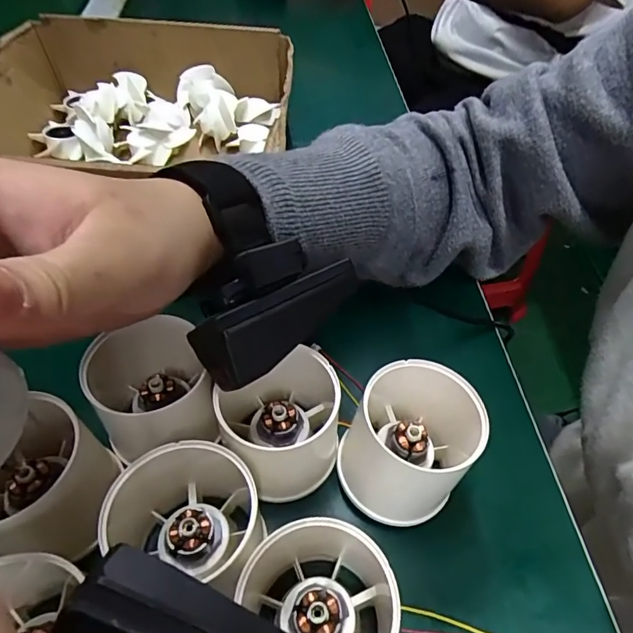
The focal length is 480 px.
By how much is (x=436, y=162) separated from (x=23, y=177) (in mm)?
203

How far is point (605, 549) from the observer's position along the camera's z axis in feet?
0.928

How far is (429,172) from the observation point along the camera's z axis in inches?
10.26

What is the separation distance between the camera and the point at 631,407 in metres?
0.224

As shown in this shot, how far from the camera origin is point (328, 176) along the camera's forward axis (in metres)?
0.231

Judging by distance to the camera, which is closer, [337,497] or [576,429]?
[337,497]

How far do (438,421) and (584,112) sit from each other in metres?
0.163

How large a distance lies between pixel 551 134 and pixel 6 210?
0.233 m

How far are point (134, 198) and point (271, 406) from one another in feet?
0.348

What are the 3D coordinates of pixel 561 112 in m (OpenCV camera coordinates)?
(0.122, -0.101, 0.232)

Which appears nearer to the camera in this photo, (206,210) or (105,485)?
(206,210)

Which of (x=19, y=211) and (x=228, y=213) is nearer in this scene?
(x=19, y=211)

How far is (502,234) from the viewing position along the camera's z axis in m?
0.282

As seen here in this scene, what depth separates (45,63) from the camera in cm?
39.6

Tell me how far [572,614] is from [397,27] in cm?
105.7

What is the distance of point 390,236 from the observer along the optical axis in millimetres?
252

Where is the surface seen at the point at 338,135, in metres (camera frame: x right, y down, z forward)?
(0.012, -0.095, 0.252)

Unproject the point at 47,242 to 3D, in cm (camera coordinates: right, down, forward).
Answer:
(-7.3, -2.0, 13.4)

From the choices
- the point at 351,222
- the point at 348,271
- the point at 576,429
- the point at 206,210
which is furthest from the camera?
the point at 576,429

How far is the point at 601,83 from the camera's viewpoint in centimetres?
22.0

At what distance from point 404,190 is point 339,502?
0.513 ft

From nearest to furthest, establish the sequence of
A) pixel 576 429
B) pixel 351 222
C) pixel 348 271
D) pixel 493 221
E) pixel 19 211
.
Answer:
pixel 19 211, pixel 348 271, pixel 351 222, pixel 493 221, pixel 576 429

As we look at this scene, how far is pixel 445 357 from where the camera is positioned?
28.4 cm
